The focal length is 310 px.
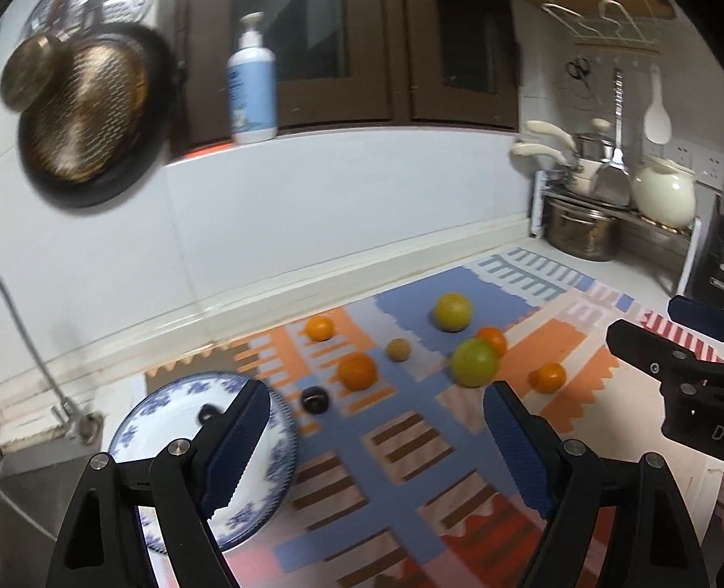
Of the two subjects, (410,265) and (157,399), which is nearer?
(157,399)

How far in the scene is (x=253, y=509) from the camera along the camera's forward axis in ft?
0.62

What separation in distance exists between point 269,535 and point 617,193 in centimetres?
76.5

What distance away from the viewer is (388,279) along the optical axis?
0.51 m

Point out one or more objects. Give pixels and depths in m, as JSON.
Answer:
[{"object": "dark fruit", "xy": [314, 400], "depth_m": 0.279}, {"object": "blue-and-white plate", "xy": [273, 464], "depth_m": 0.228}, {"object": "green fruit", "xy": [475, 363], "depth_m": 0.281}, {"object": "small brown fruit", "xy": [398, 350], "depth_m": 0.340}, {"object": "patterned mat", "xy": [380, 489], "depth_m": 0.212}, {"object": "yellow-green fruit", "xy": [453, 312], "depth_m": 0.365}]

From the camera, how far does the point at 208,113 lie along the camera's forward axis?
34.3 centimetres

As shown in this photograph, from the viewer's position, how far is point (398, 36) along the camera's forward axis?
41.1cm

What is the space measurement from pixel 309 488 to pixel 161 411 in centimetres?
19.3

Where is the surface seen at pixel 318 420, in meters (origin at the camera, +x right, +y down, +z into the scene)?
(-0.043, 0.120, 0.280)

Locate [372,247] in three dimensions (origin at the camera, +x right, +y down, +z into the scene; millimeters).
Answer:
(17, -73, 492)

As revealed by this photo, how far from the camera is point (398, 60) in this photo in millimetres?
436

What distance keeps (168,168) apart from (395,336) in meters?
0.35

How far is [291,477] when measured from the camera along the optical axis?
210 mm

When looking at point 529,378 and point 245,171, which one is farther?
point 245,171

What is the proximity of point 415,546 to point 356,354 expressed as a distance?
0.642 feet

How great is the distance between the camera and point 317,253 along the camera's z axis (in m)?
0.45

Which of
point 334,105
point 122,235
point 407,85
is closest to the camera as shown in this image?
point 122,235

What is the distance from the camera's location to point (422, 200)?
0.50 meters
